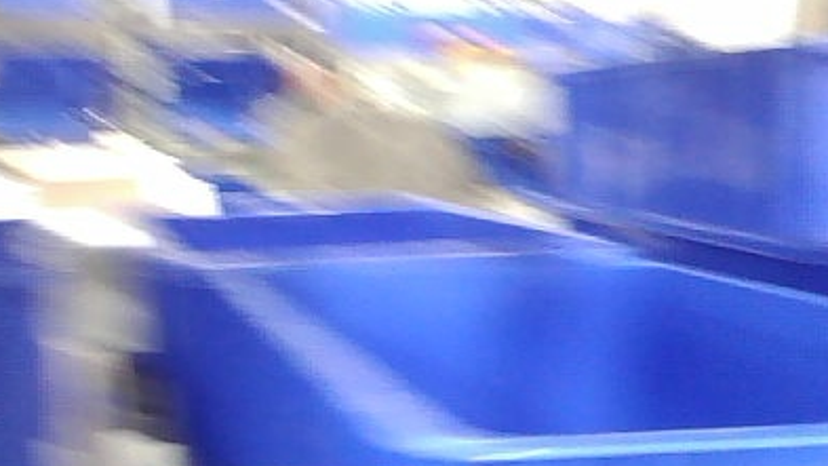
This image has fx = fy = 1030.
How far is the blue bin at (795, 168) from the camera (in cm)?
76.7
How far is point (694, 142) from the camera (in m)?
0.91
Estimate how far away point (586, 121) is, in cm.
104.7
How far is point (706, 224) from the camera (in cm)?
86.7
